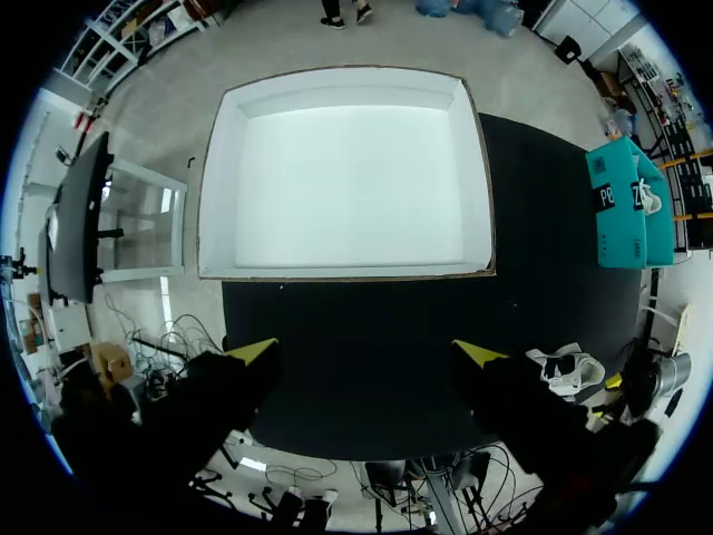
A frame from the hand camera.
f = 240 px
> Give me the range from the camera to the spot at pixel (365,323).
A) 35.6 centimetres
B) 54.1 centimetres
A
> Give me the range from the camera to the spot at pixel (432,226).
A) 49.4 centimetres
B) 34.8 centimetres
B
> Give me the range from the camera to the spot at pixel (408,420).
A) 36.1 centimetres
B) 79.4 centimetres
A
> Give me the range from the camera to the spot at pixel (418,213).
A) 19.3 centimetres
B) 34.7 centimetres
B
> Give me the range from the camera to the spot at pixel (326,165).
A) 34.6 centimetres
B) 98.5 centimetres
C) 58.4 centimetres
A
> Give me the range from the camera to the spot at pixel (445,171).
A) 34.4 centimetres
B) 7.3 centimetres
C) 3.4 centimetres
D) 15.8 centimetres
A
